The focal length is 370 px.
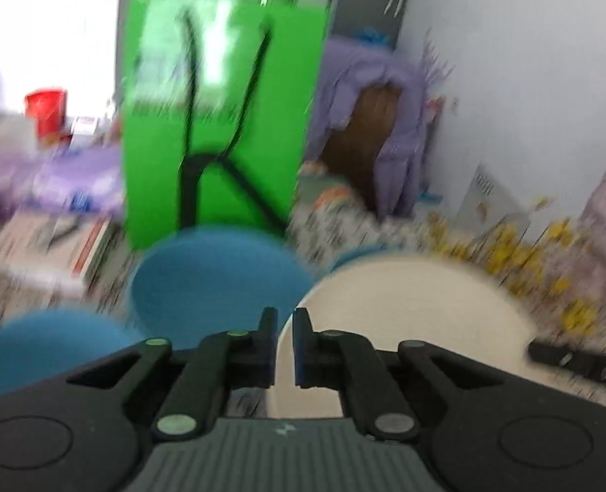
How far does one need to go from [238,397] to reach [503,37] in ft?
5.338

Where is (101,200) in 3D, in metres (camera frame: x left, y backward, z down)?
(0.229, -0.377, -0.049)

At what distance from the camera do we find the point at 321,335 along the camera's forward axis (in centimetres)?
10.8

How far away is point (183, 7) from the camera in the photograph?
24.5 centimetres

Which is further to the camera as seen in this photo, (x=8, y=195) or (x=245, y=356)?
(x=8, y=195)

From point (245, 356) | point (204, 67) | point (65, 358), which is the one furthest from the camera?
point (204, 67)

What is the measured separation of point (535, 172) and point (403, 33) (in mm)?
1887

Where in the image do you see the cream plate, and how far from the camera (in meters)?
(408, 316), 0.221 meters

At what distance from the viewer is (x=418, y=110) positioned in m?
0.906

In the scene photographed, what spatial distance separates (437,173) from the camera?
1.768 meters

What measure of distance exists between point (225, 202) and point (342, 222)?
0.201 m

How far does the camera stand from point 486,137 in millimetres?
1365

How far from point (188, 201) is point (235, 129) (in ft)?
0.291

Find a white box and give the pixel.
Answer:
(54, 242)

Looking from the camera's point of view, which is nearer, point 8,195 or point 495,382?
point 495,382

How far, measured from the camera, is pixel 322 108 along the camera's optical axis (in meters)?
0.936

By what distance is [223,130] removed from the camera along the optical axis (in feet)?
1.020

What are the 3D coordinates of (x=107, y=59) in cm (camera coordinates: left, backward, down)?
(132.4, -204.9, -126.0)

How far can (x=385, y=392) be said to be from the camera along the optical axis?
7.2cm
